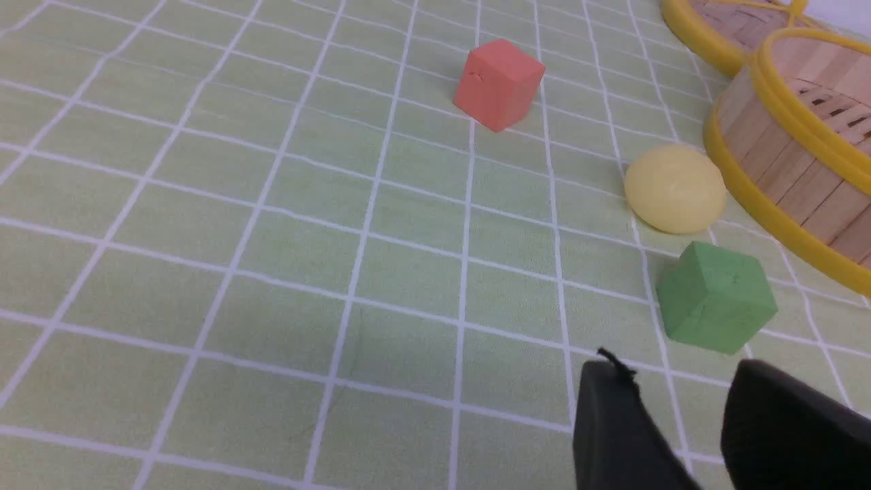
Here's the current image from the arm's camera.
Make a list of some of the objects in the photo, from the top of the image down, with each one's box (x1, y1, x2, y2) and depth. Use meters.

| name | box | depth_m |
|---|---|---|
| wooden basket | [705, 29, 871, 295] | 0.360 |
| red block | [454, 39, 546, 132] | 0.354 |
| green block | [657, 242, 778, 355] | 0.271 |

